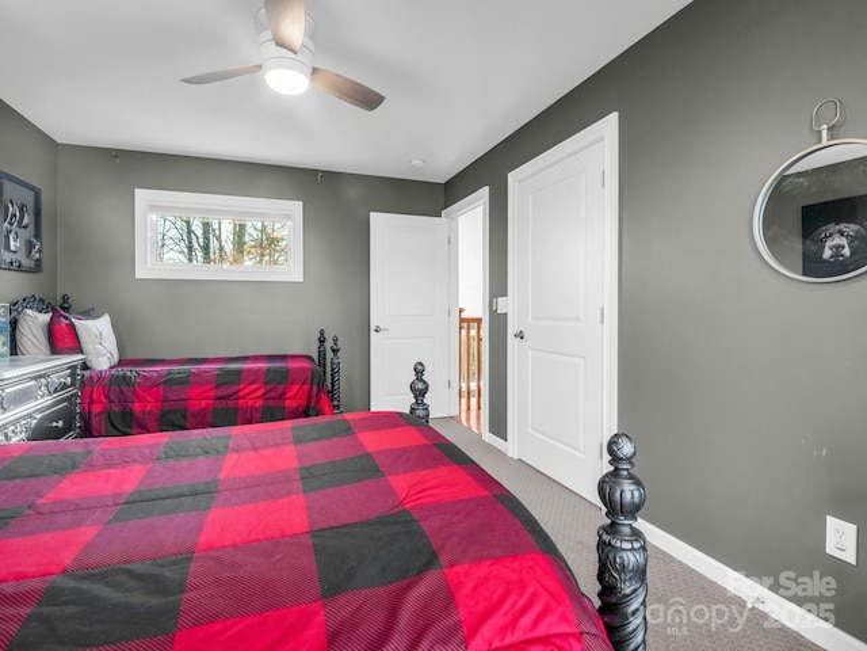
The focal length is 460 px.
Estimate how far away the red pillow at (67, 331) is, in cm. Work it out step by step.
Endpoints: (56, 308), (67, 354)
Actual span ~ 31.2 cm
Apparent span = sqrt((67 - 56)**2 + (354 - 308)**2) = 47 px
Distance = focal length * actual span / apparent span = 460 * 31.2 / 47 = 305.4 cm
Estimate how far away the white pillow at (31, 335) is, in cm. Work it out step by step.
Endpoints: (33, 310), (33, 355)
Actual span ~ 28.9 cm
Apparent span = 355 - 310 = 45 px
Distance = focal length * actual span / apparent span = 460 * 28.9 / 45 = 295.4 cm
